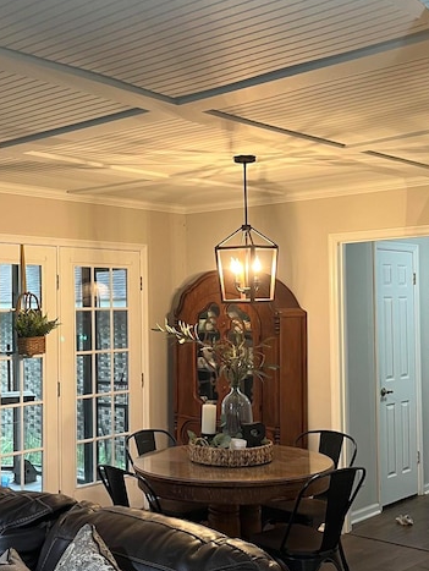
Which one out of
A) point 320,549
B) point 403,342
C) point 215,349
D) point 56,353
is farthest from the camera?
point 403,342

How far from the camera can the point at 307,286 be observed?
5904 millimetres

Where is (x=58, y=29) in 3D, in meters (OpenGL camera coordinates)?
(-0.49, 0.80, -2.46)

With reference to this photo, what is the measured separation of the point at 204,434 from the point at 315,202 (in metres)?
2.14

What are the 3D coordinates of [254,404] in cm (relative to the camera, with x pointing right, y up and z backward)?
(30, -90, -605)

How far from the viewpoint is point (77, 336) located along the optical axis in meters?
5.78

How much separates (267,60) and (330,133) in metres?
1.25

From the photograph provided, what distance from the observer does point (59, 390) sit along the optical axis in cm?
561

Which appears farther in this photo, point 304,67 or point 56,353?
point 56,353

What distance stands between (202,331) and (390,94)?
11.0 ft

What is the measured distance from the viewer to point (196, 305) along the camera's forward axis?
21.1ft

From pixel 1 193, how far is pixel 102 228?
3.10 ft

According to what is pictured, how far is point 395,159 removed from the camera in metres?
4.72

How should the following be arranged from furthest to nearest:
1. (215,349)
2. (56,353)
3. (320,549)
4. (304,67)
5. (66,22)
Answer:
(56,353), (215,349), (320,549), (304,67), (66,22)

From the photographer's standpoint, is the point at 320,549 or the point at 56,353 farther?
the point at 56,353

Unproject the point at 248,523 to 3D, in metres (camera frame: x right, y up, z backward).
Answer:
(0.18, -1.27, -4.23)

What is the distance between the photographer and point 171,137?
4005 millimetres

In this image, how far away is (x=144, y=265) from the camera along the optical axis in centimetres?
634

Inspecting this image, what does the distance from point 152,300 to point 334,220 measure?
1.60m

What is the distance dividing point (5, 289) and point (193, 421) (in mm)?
1942

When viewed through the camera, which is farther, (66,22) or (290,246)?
(290,246)

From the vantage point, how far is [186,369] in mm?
6394

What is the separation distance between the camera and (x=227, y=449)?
4.23 m
